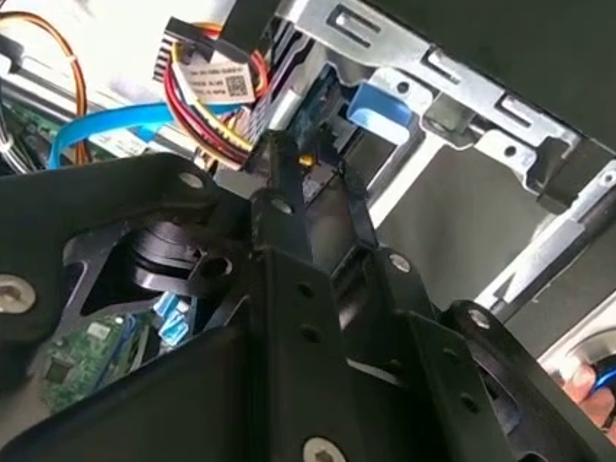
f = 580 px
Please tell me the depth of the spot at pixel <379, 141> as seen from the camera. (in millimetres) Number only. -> 164
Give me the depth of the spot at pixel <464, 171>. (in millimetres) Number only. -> 256
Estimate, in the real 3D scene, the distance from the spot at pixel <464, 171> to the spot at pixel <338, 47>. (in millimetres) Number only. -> 139
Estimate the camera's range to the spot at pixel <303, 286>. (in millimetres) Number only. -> 93
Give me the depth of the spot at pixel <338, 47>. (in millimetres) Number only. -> 132
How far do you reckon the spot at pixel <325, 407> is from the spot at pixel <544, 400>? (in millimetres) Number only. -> 52
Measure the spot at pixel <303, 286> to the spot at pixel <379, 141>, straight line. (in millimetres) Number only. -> 82
